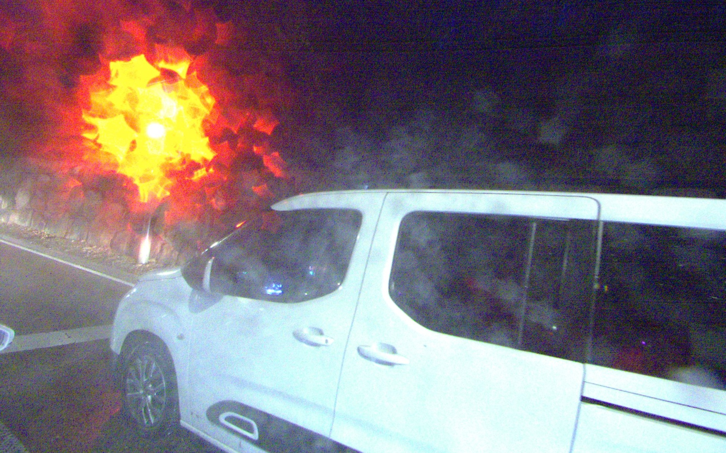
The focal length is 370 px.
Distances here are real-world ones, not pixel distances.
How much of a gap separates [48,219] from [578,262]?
50.7ft

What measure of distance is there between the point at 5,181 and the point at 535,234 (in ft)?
63.5

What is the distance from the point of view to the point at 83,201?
36.7 ft

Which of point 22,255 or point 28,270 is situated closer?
point 28,270

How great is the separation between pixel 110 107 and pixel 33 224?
1012 centimetres

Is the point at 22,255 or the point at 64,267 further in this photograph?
the point at 22,255

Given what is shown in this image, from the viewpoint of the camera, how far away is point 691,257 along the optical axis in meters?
1.22

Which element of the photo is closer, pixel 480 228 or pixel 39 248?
pixel 480 228

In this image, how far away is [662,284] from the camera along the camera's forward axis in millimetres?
1242

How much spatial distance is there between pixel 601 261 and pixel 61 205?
14.7 m

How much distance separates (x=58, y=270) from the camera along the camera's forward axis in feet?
25.1

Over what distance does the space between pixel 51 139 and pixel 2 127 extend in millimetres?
5494

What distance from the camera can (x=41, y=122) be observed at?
23.4 metres

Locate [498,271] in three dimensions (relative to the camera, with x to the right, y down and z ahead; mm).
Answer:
(529, 132, 1481)

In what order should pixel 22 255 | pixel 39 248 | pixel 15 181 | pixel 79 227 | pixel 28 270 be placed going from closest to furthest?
pixel 28 270 → pixel 22 255 → pixel 39 248 → pixel 79 227 → pixel 15 181

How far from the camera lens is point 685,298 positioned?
122cm

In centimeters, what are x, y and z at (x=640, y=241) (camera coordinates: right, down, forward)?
(97, 2, 132)

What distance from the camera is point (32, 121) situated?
21.5m

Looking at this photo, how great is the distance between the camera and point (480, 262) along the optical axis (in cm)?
154

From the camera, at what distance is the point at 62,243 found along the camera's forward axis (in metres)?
10.2

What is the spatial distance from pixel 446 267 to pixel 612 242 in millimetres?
609

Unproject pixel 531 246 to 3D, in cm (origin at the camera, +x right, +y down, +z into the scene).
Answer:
(65, 4, 146)

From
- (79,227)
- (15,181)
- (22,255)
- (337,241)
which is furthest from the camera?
(15,181)
